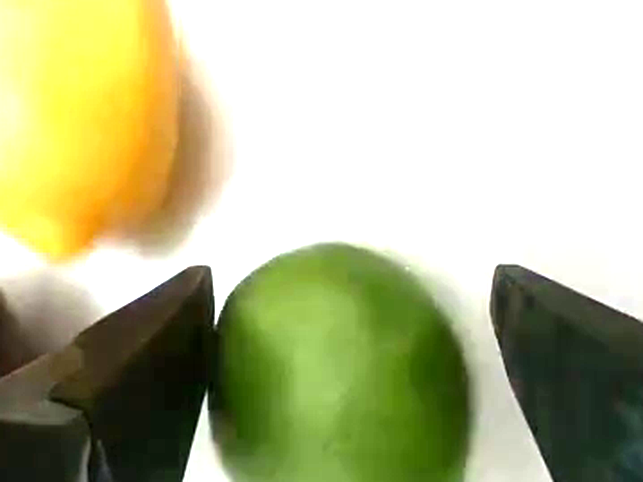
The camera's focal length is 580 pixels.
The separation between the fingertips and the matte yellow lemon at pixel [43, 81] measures 67 mm.
